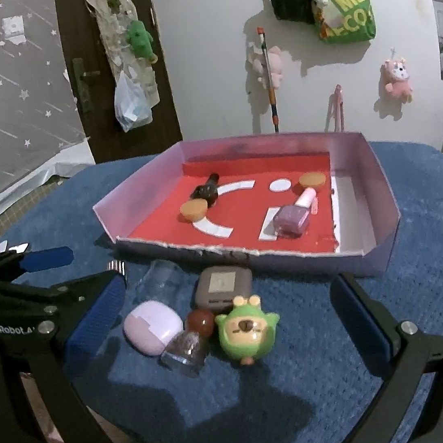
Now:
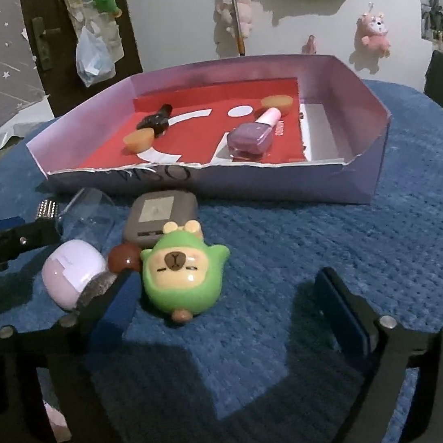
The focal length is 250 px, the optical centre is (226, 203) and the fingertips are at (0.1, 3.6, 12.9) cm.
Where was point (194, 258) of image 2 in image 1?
[258, 323]
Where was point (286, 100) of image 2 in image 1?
[320, 178]
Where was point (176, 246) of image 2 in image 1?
[246, 315]
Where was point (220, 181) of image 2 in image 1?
[271, 263]
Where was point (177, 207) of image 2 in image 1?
[239, 280]
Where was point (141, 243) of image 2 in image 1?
[212, 309]
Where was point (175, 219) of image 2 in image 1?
[239, 292]
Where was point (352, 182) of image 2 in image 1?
[369, 264]
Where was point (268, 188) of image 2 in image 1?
[308, 268]
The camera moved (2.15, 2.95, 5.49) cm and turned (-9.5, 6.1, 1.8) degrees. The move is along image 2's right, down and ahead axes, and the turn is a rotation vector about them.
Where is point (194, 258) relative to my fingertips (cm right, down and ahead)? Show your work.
In image 1: (258, 323)
Lens distortion: too large to triangulate
Estimated depth: about 11.2 cm
Right of the camera = (x - centre x) * depth / focal length = (194 - 226) * 11.2 / 250 = -1.4 cm
Down from the camera = (y - centre y) * depth / focal length = (258 - 203) * 11.2 / 250 = 2.5 cm
Offset = (right, down, depth) - fingertips = (-1.4, 2.5, 11.2) - (0.1, 3.6, 12.9) = (-1.5, -1.1, -1.7) cm
Between the fingers? maybe
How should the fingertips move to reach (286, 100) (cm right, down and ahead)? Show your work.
In image 1: (320, 178)
Lens distortion: too large to triangulate
Estimated depth: about 26.9 cm
Right of the camera: about 7.0 cm
Down from the camera: about -12.1 cm
Offset = (right, down, depth) - fingertips = (7.0, -12.1, 26.9) - (0.1, 3.6, 12.9) = (6.9, -15.7, 14.0) cm
Between the fingers? no
